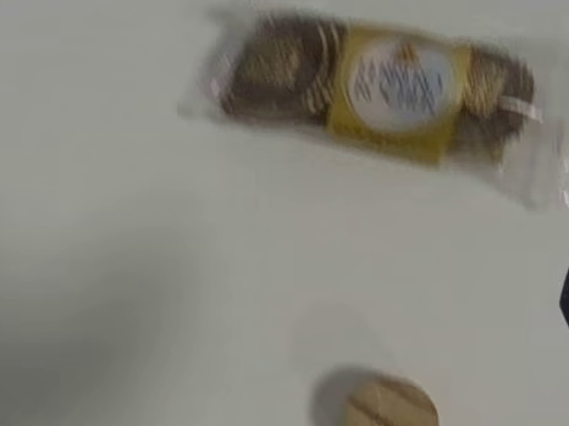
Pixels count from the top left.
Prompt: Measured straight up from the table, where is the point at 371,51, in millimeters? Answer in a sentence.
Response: Its height is 33 mm.

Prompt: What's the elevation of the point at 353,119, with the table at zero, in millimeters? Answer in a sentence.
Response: Its height is 23 mm.

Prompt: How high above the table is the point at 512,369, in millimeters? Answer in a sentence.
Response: Its height is 0 mm.

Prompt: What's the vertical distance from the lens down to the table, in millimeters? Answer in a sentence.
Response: It's 294 mm up.

